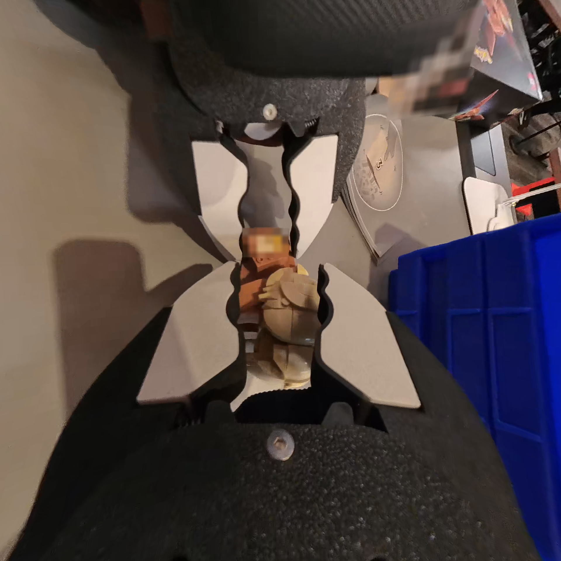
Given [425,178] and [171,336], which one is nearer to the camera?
[171,336]

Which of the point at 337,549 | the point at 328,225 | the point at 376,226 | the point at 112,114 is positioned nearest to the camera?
the point at 337,549

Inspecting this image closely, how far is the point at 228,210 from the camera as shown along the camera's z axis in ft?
0.456

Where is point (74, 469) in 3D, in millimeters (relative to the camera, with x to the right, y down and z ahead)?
(-42, 39, 49)

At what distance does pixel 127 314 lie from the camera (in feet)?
0.524

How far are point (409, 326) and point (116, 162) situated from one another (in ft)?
0.921

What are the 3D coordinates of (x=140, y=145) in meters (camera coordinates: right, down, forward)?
(-0.106, -0.102, 0.179)

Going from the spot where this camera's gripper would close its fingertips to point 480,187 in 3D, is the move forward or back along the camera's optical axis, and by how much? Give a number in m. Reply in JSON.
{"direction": "forward", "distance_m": 0.276}

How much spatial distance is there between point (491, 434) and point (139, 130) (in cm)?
33.0

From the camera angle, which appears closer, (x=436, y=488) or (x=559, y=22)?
(x=436, y=488)

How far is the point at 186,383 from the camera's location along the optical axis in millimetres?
65

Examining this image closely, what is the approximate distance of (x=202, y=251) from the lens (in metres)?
0.189

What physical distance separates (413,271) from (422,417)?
0.678ft

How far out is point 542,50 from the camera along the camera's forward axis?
2.617 meters

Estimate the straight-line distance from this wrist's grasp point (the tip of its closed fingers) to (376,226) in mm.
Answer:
189

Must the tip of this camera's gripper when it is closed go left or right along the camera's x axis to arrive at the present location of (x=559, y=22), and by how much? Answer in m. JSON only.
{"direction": "right", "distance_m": 1.852}

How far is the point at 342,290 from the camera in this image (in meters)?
0.104

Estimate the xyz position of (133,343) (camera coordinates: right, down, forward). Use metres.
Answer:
(-0.048, 0.020, 0.076)

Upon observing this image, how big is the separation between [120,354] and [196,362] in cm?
2.4

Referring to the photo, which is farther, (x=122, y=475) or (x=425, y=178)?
(x=425, y=178)

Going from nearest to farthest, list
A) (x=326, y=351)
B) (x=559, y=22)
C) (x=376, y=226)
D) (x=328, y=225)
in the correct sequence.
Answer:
(x=326, y=351)
(x=328, y=225)
(x=376, y=226)
(x=559, y=22)

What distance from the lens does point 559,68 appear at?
2.459m

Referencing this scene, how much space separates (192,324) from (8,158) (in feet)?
0.563

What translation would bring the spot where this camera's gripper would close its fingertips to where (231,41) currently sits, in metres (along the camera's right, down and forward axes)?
(-0.008, -0.032, -0.104)

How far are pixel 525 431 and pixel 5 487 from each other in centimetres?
29.4

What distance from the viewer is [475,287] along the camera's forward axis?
185 mm

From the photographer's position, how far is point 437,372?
70 millimetres
